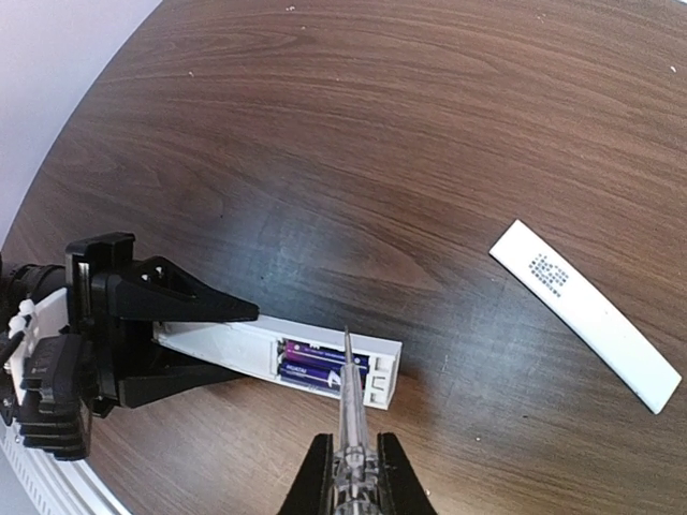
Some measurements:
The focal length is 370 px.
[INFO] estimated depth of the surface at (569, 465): 6.2 inches
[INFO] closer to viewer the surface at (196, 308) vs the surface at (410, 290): The surface at (196, 308)
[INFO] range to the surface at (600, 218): 7.8 inches
